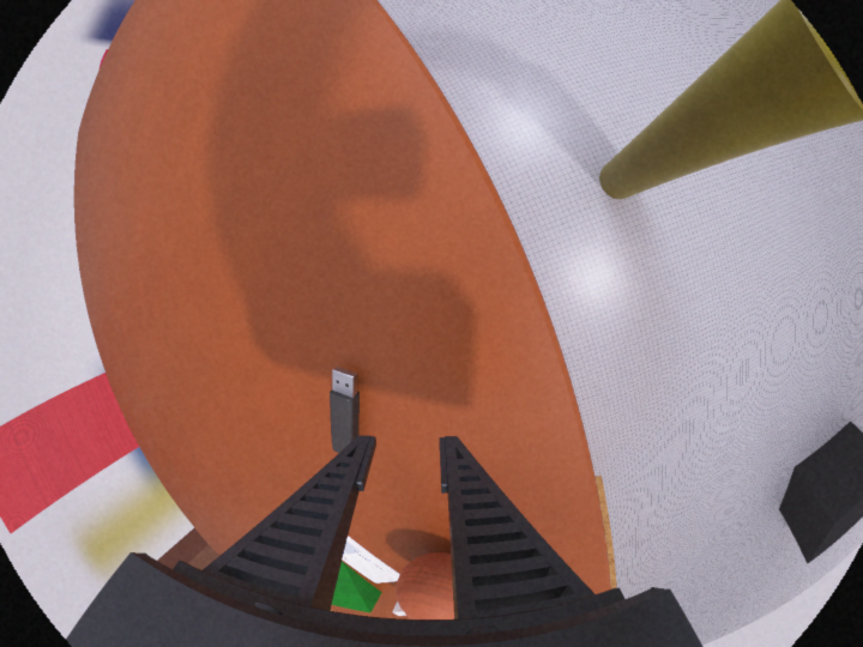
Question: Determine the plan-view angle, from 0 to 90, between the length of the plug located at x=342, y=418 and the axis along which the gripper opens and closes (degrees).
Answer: 81

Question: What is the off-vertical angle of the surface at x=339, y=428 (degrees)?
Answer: 90

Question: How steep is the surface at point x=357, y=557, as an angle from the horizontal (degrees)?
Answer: 0

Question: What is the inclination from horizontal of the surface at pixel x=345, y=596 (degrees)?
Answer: 25

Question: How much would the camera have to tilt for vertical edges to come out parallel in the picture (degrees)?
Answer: 66

